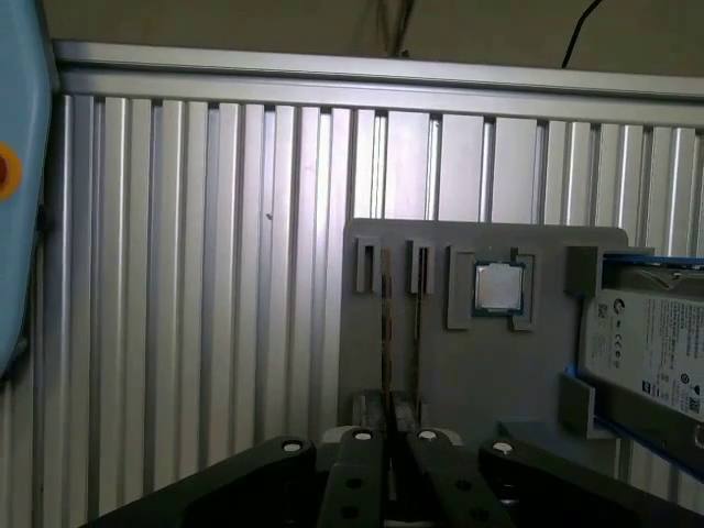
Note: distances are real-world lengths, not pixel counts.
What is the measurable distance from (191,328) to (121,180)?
0.379ft

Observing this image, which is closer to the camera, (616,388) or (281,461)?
(281,461)

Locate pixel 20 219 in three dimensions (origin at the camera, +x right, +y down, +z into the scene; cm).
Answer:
(-20.7, -3.1, 26.8)

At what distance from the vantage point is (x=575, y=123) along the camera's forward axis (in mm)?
314

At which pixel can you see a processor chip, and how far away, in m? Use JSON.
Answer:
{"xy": [498, 288], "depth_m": 0.300}

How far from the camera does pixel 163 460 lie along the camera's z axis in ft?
1.036

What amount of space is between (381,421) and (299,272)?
19.0 centimetres

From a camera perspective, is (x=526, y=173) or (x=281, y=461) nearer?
(x=281, y=461)

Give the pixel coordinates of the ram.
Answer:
(384, 330)

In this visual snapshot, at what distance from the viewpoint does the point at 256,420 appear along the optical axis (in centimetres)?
31.7

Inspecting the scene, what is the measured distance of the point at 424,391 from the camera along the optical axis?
0.314 meters

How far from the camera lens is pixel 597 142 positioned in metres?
0.317

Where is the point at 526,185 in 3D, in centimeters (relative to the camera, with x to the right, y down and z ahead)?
(12.6, -6.0, 31.5)

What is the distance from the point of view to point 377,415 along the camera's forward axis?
0.458ft

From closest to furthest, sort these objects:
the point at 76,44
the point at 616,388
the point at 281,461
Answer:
the point at 281,461 < the point at 616,388 < the point at 76,44

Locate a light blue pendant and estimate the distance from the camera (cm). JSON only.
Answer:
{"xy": [17, 197], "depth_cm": 26.6}

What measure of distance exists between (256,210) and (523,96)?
21.0 cm

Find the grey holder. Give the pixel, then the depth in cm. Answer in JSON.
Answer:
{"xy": [440, 363], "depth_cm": 31.3}

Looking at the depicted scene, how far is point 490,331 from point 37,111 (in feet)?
1.078

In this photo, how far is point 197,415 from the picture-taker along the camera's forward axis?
315mm

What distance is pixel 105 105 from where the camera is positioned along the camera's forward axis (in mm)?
306
